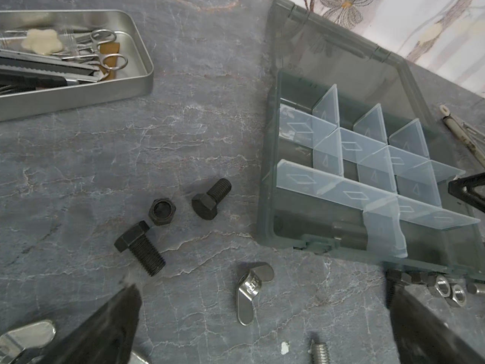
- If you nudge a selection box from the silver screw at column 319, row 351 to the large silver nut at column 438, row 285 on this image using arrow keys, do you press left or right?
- Right
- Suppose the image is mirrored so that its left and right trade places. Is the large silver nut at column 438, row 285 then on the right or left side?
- Left
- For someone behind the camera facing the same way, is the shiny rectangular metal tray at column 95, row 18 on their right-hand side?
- No
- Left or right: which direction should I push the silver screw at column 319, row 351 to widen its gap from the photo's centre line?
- Right
